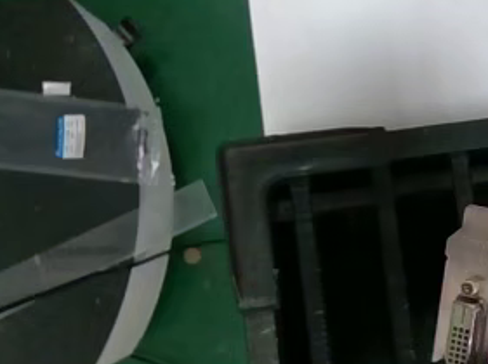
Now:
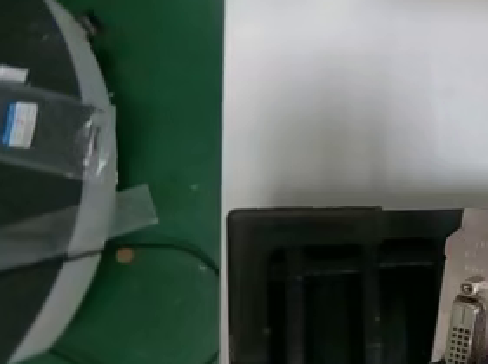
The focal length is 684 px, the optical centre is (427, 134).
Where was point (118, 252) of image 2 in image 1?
[186, 252]
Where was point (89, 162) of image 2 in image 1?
[142, 164]
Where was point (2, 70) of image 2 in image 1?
[46, 86]
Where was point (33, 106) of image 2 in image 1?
[81, 117]
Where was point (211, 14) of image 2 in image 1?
[241, 6]
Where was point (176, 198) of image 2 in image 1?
hidden
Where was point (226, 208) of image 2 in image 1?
hidden
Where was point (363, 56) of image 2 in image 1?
[394, 6]
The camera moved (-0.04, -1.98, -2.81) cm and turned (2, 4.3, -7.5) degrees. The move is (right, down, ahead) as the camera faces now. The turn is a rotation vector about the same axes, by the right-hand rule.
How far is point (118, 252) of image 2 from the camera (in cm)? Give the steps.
In image 1: (186, 252)
Lens distortion: small
With the camera's turn undone = (186, 252) rotated by (-2, -4.3, 7.5) degrees = (109, 244)
Parallax in x = 109 - 118 = -9 px, too small to triangulate
Depth ≈ 111.9 cm
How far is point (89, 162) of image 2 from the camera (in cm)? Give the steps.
In image 1: (142, 164)
Lens distortion: small
With the camera's turn undone = (142, 164) rotated by (-2, -4.3, 7.5) degrees = (76, 147)
Parallax in y = 147 - 162 = -15 px
Pixels from centre = 147 - 134 = 13 px
Depth = (focal length · move down - pixels from centre · move ahead) / parallax = (684 · (-1.98) - 13 · (-2.81)) / (-15) = (-1354.32 - (-36.53)) / (-15) = -1317.79 / (-15) = 87.9 cm
